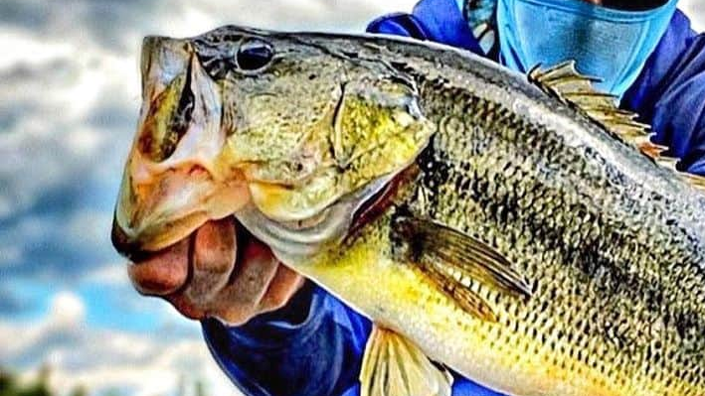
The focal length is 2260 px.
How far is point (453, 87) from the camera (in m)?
1.688
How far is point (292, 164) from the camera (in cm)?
160.9
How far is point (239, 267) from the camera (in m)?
1.711
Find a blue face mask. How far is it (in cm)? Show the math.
Position in the image: (575, 31)
Endpoints: (496, 11), (651, 49)
Apparent span = sqrt((651 - 496)^2 + (49 - 11)^2) = 160 px
Actual span ≈ 13.8 cm
Distance from the camera = focal length * actual span / apparent span = 2260 * 13.8 / 160 = 194.9 cm
